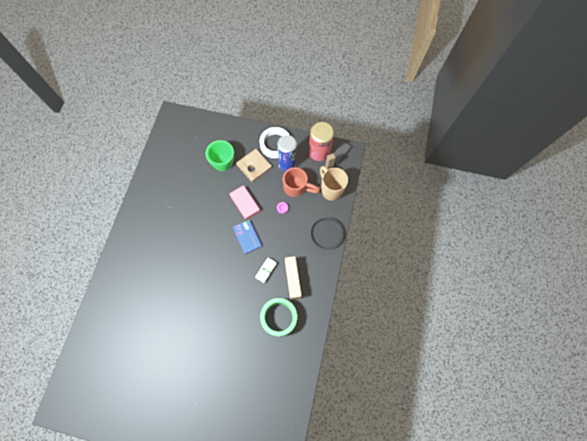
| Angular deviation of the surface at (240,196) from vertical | 90° |
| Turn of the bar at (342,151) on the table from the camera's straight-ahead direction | 35° |
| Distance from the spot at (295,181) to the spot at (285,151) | 13.5 centimetres |
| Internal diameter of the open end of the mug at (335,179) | 6.8 centimetres |
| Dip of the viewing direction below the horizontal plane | 72° |
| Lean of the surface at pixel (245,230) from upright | 90° |
